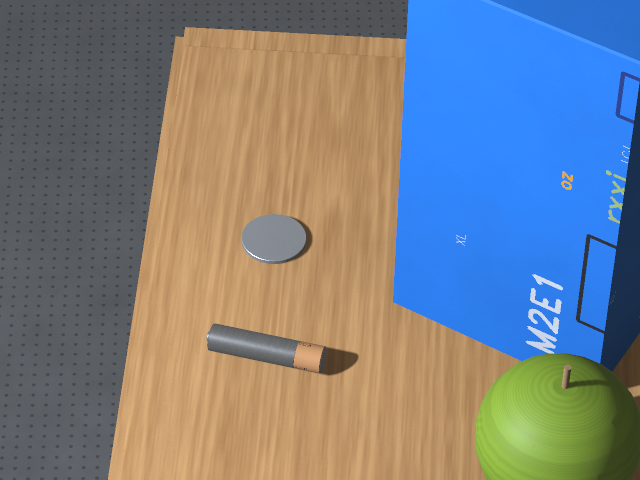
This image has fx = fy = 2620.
**Question:** How wide should I open the fingers to get around the coin at (274,239)?
Options: 1.4 in | 2.0 in | 1.0 in
**Answer:** 1.0 in

**Question:** Ignore everything else; how wide is the battery at (266,348)?
**Answer:** 0.4 in

**Question:** depth of the coin at (274,239)
Options: 9.7 in | 40.5 in | 19.8 in
**Answer:** 40.5 in

